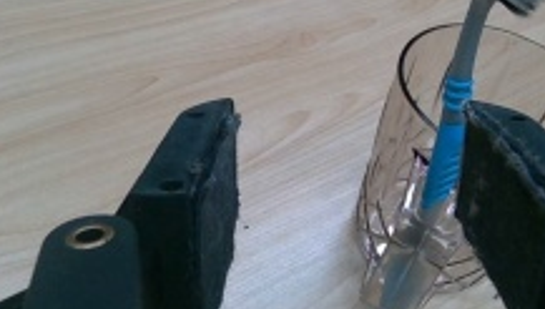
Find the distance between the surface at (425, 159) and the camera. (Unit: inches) 7.5
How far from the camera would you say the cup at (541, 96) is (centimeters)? 22.4
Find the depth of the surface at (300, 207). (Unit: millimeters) 277
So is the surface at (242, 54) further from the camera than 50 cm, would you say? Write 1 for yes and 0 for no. 0
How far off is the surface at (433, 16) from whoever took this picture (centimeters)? 39.7
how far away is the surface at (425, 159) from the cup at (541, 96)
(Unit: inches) 2.9
